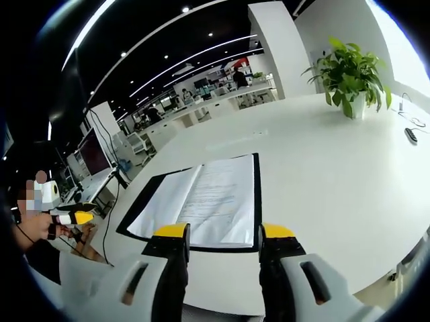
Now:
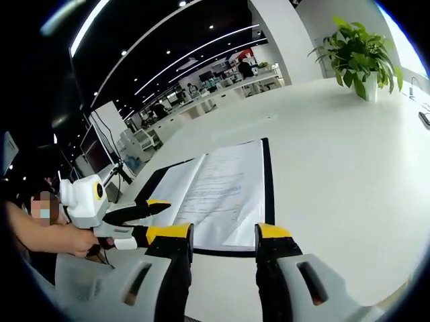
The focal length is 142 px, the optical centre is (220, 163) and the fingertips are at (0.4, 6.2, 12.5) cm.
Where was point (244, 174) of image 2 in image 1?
[236, 185]
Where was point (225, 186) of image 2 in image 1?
[220, 195]
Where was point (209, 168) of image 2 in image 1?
[205, 178]
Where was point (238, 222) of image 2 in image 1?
[233, 224]
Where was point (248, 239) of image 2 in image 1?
[242, 238]
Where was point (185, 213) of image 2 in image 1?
[185, 217]
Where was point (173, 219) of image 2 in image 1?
[174, 222]
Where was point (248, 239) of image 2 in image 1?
[242, 237]
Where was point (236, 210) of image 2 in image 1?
[231, 215]
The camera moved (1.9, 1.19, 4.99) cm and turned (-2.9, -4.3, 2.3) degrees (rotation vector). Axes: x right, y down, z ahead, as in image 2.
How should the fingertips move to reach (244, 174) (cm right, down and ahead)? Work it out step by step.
In image 1: (236, 185)
Lens distortion: small
With the camera's turn undone = (236, 185) rotated by (2.9, 4.3, -2.3) degrees = (247, 177)
Disparity in x = 247 - 244 = 3 px, too small to triangulate
Depth by eye ≈ 29.8 cm
Right of the camera = (x - centre x) × depth / focal length = (244 - 220) × 29.8 / 142 = 5.0 cm
Down from the camera = (y - centre y) × depth / focal length = (174 - 163) × 29.8 / 142 = 2.3 cm
From the fingertips = (right, down, depth) - fingertips = (5.0, 2.3, 29.8) - (0.4, 6.2, 12.5) = (4.6, -3.9, 17.3) cm
Between the fingers? no
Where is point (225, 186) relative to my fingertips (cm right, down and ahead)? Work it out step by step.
In image 1: (220, 195)
Lens distortion: small
With the camera's turn undone = (220, 195) rotated by (2.9, 4.3, -2.3) degrees = (232, 187)
Disparity in x = 232 - 225 = 7 px, too small to triangulate
Depth by eye ≈ 29.3 cm
Right of the camera = (x - centre x) × depth / focal length = (225 - 220) × 29.3 / 142 = 1.0 cm
Down from the camera = (y - centre y) × depth / focal length = (186 - 163) × 29.3 / 142 = 4.7 cm
From the fingertips = (right, down, depth) - fingertips = (1.0, 4.7, 29.3) - (0.4, 6.2, 12.5) = (0.6, -1.5, 16.8) cm
Between the fingers? no
